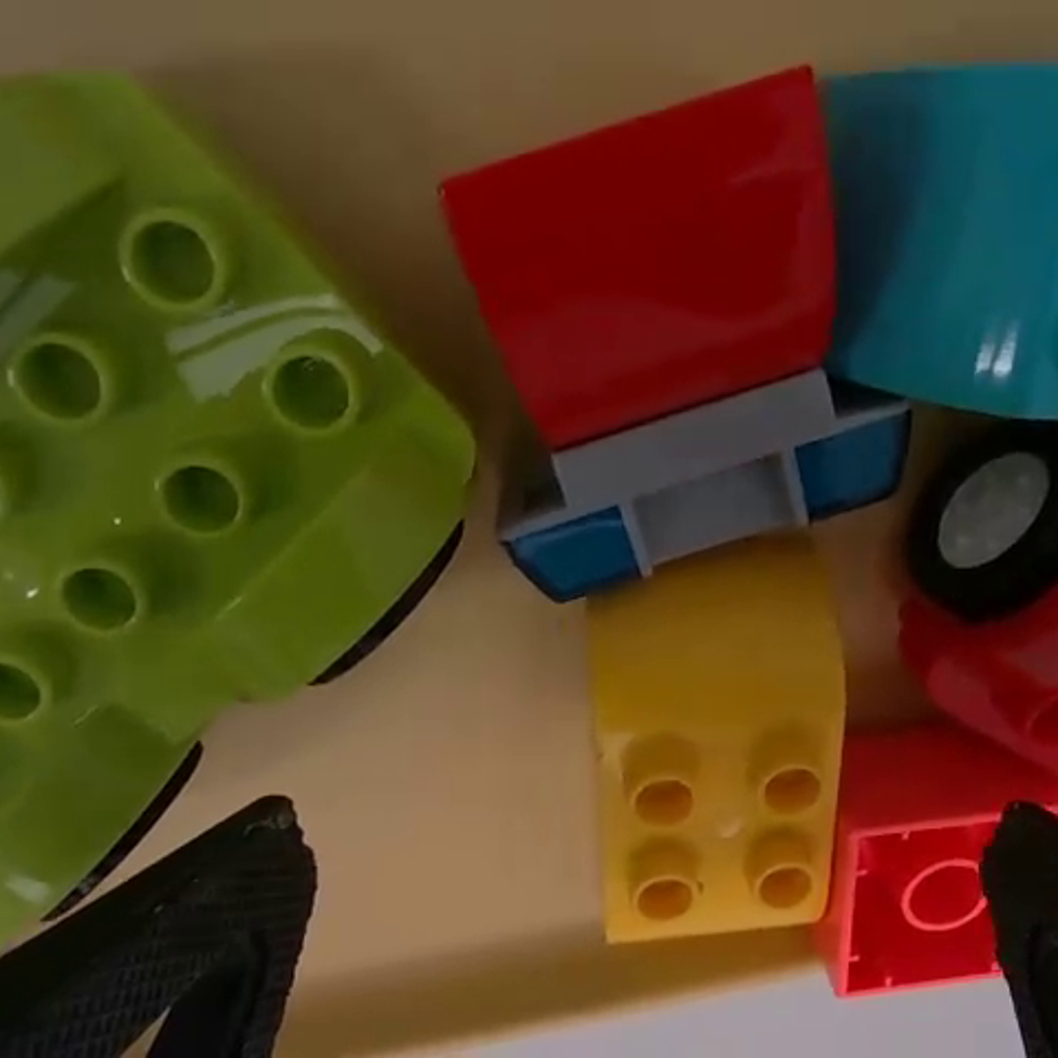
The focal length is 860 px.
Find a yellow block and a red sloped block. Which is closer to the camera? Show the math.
Yellow block: pixel (717, 737), depth: about 10.8 cm
Red sloped block: pixel (653, 254), depth: about 7.8 cm
Depths: 7.8 < 10.8
Closer: red sloped block
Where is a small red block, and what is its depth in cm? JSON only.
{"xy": [920, 871], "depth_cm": 11.9}
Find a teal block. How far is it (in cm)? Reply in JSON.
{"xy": [1039, 232], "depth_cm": 7.9}
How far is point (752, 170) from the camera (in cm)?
7.5
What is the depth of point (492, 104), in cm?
9.5
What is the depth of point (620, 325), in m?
0.08
